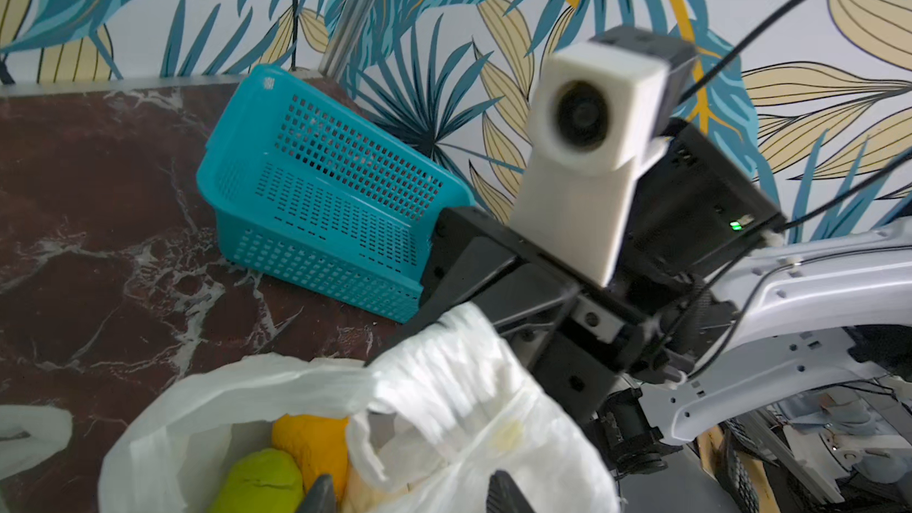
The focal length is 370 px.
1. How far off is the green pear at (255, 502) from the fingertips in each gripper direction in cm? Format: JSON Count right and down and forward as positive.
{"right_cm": -10.2, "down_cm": 14.5, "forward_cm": 9.2}
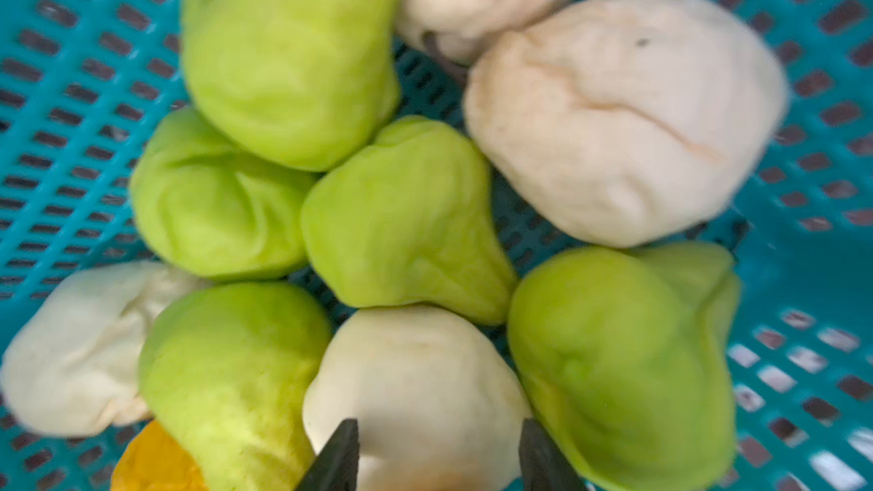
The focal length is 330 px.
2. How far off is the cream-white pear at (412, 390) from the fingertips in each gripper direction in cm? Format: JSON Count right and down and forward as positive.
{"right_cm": -0.8, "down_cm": -1.4, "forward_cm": 0.3}
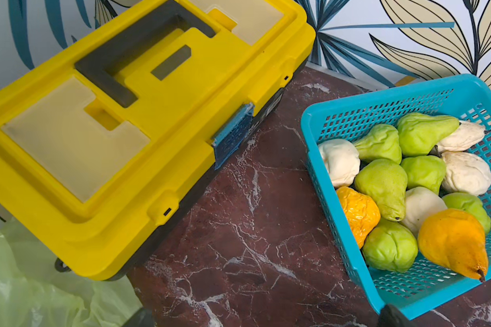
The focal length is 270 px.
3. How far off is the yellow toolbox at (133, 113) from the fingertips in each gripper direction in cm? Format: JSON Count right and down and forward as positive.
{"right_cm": -11.7, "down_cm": -1.9, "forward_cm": 16.8}
